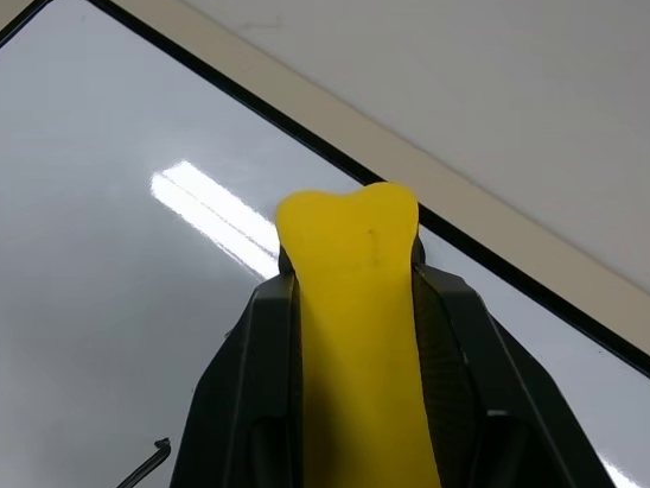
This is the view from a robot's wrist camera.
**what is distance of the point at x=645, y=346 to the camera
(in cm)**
Depth: 10.6 cm.

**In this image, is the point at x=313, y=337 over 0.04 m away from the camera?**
yes

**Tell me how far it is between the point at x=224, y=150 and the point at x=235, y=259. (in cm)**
Just about 3.0 cm.

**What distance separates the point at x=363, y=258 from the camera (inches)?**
Its depth is about 3.9 in.

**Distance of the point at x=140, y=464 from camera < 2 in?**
no

